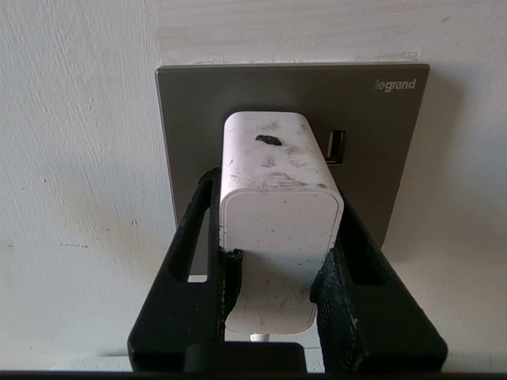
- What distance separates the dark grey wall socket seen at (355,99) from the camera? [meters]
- 0.125 meters
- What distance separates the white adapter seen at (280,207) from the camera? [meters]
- 0.089 meters
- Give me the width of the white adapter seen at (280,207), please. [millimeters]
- 32 millimeters
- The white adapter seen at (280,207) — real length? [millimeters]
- 76 millimeters
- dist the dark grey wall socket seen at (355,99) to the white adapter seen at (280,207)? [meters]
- 0.062 meters
